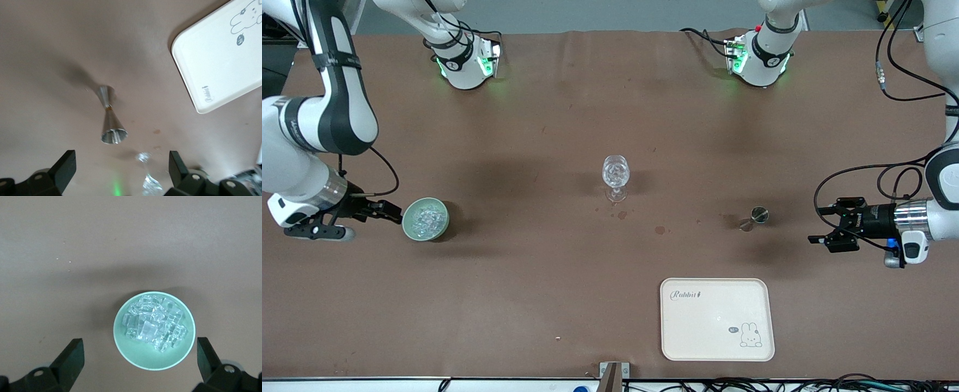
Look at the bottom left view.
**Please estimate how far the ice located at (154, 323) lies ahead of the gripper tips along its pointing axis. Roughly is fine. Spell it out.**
eighteen centimetres

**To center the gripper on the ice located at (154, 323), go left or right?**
right

